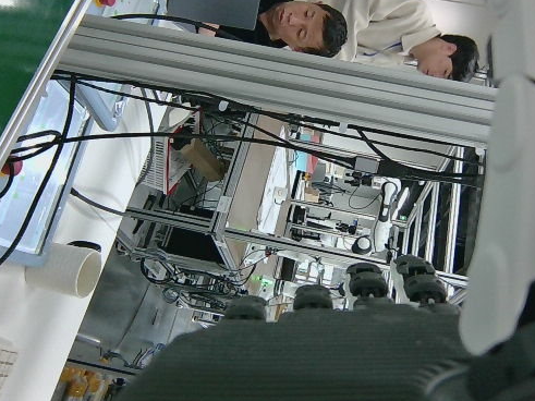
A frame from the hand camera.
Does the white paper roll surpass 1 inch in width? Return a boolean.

true

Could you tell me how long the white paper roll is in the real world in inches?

approximately 4.3 inches

